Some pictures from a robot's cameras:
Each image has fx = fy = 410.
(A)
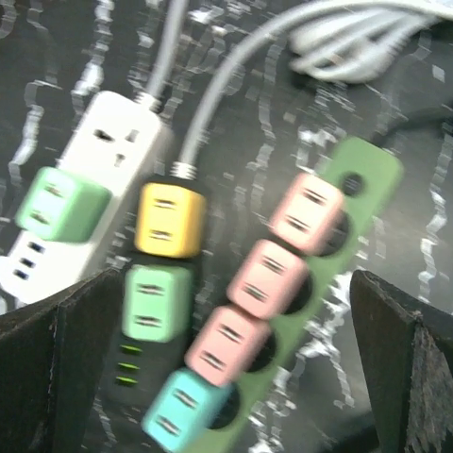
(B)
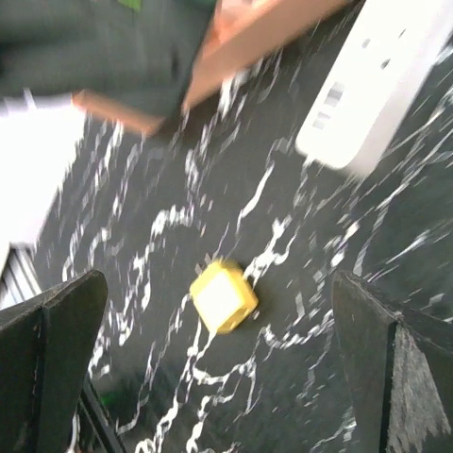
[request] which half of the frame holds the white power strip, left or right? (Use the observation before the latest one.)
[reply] Left
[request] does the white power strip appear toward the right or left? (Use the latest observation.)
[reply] Right
